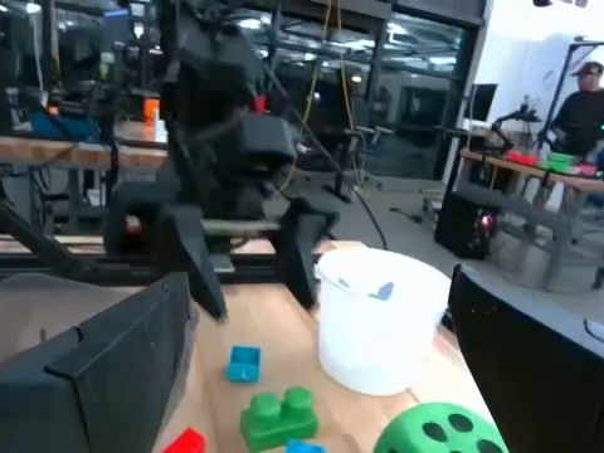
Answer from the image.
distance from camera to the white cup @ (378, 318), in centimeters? 39.7 cm
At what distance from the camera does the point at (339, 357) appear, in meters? 0.433 m
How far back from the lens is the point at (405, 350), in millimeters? 415 mm
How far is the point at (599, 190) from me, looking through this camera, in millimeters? 2781 mm
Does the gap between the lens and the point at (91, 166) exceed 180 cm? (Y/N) N
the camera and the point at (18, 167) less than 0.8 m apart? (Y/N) N
